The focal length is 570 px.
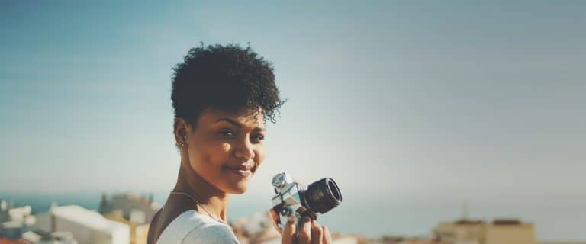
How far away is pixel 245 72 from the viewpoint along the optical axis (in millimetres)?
1346

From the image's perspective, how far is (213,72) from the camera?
51.8 inches

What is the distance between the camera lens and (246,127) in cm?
129

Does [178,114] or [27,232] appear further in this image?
[27,232]

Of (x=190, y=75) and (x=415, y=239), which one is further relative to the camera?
(x=415, y=239)

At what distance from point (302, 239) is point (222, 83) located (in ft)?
1.31

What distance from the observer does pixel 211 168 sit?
4.15ft

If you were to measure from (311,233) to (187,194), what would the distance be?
31cm

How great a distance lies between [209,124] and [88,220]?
32.5ft

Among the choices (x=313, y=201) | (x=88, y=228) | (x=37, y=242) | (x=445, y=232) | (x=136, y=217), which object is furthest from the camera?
(x=445, y=232)

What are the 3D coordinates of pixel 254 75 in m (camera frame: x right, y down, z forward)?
(-0.09, -0.11, 1.36)

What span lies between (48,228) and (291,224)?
410 inches

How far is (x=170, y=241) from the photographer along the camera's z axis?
113cm

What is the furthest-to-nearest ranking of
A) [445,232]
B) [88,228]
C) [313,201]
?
1. [445,232]
2. [88,228]
3. [313,201]

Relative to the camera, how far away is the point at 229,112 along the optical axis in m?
1.27

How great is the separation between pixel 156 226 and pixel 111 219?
11189 mm

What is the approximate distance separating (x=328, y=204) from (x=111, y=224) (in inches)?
393

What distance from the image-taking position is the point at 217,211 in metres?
1.34

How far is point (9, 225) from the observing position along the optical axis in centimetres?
956

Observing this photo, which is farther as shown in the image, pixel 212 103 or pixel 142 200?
pixel 142 200

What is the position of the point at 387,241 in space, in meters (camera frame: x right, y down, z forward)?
(2.41, 3.05, 14.68)

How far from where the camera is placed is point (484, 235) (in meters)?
17.4

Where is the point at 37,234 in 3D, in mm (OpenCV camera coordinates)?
(-4174, 1835, 9359)
